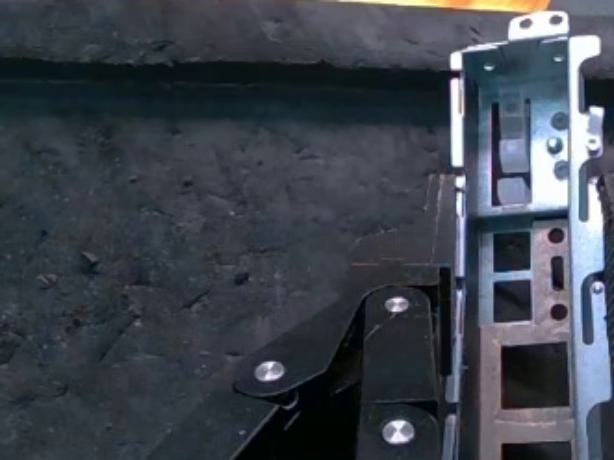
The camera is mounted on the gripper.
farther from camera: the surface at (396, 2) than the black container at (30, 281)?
yes
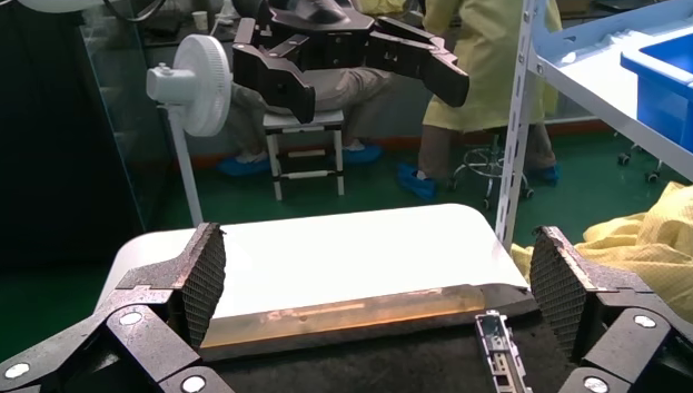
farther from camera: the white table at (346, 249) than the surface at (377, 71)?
no
